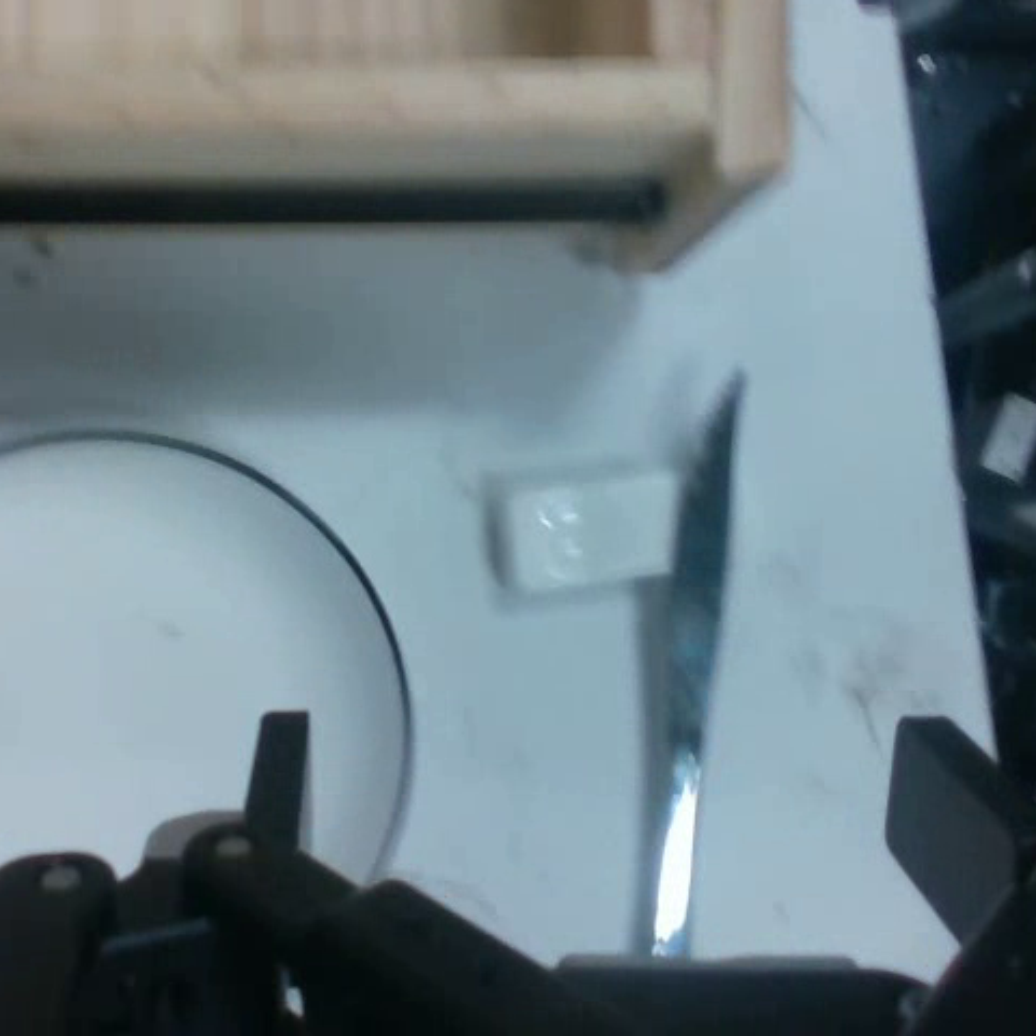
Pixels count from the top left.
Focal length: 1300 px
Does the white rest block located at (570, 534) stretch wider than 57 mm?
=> No.
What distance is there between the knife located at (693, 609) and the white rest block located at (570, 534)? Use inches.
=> Approximately 1.8 in.
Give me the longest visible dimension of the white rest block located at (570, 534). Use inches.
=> Approximately 2.1 in.
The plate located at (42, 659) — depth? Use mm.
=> Approximately 383 mm.
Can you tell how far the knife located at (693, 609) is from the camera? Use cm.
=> Approximately 38.7 cm.
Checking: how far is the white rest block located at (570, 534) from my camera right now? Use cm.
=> Approximately 37.8 cm.
